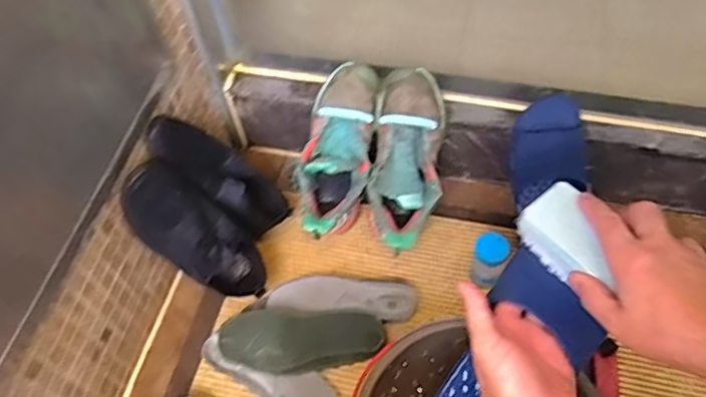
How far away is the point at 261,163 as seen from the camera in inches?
43.48

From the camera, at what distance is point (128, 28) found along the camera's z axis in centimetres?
71.8

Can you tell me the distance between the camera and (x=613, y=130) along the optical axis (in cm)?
89.1

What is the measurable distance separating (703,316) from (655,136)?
562mm

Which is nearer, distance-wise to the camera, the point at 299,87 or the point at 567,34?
the point at 299,87

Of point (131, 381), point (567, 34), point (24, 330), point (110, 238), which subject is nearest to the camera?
point (24, 330)

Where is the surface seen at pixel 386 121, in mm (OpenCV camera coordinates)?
(52, -118, 877)

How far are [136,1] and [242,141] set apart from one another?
0.390 m

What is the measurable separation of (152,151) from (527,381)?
1.899ft

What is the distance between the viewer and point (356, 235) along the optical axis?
38.01 inches

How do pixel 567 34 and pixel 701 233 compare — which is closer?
pixel 701 233

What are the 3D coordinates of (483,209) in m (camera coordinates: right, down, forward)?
(0.232, 0.019, 1.012)

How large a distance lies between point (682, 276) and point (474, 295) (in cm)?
15.7

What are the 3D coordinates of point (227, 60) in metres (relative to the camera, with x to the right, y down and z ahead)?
(-0.220, -0.241, 0.995)

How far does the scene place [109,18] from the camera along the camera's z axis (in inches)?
26.85

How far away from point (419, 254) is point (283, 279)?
0.751 feet

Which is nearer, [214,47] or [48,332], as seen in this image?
[48,332]

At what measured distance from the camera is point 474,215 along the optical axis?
1009 millimetres

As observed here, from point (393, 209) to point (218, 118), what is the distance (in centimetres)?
36.9

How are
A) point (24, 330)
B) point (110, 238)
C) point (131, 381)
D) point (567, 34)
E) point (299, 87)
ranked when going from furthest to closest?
point (567, 34)
point (299, 87)
point (131, 381)
point (110, 238)
point (24, 330)

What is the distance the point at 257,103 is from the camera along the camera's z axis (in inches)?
39.19

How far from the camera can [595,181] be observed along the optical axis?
962 mm

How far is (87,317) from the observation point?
742 millimetres
